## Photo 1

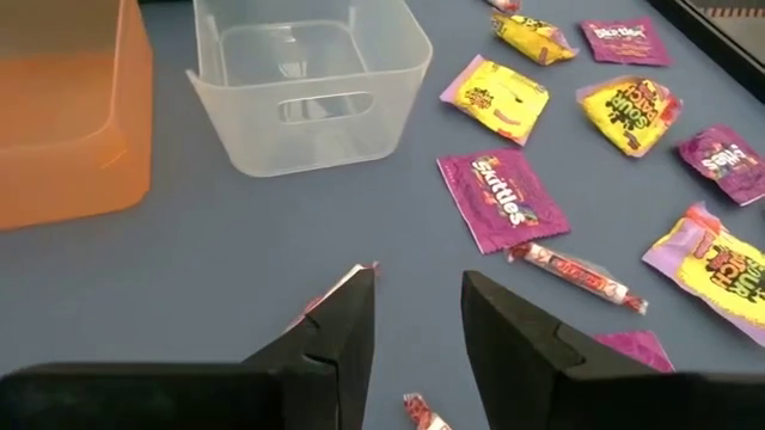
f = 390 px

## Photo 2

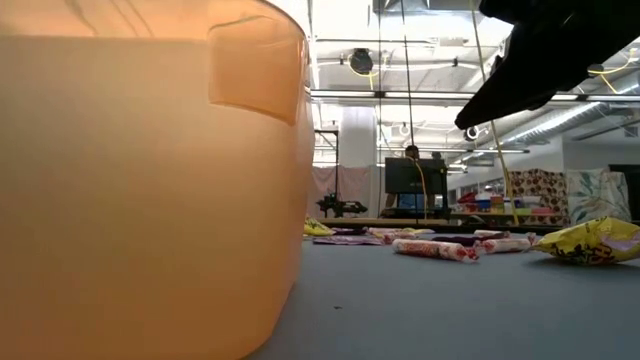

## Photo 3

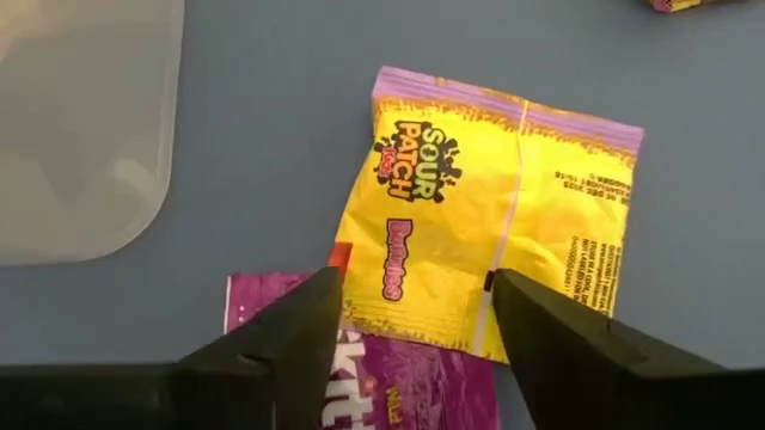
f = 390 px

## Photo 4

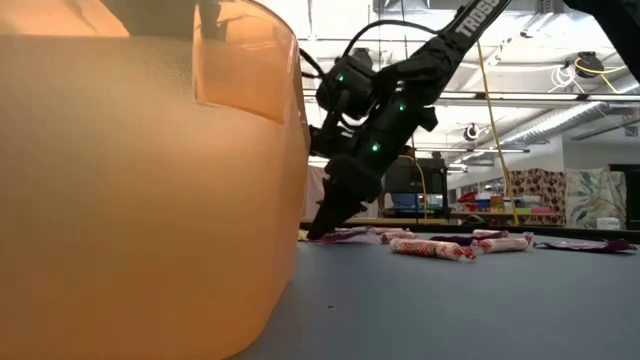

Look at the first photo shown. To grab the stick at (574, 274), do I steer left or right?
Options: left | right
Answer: right
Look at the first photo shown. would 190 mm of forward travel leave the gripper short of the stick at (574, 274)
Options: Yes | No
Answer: No
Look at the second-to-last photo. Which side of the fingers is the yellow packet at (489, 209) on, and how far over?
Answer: Right by 18 mm
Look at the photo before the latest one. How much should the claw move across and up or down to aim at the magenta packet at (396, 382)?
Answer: Left by 8 mm, down by 20 mm
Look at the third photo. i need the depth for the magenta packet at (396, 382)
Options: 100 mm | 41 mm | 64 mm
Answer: 100 mm
